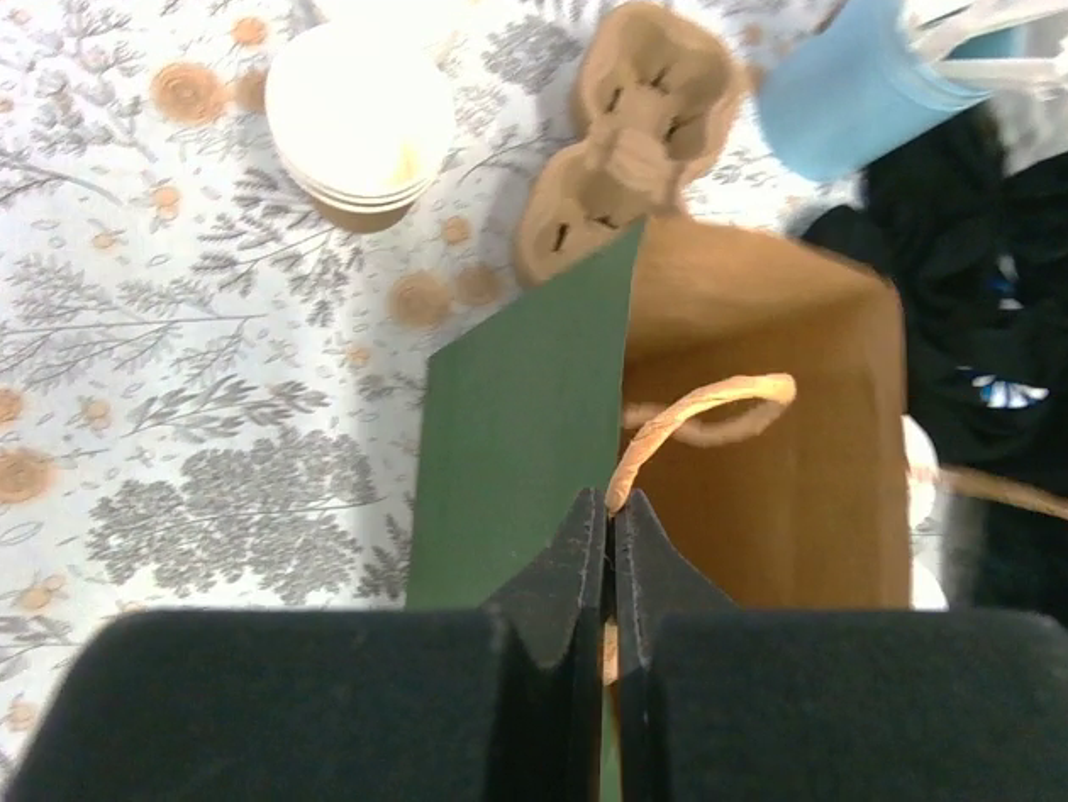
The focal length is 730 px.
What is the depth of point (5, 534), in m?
0.393
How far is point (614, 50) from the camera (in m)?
0.466
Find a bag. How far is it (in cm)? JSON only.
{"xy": [826, 521], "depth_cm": 28.1}
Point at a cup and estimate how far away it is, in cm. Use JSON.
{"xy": [850, 99], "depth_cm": 49.7}
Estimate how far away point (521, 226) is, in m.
0.432
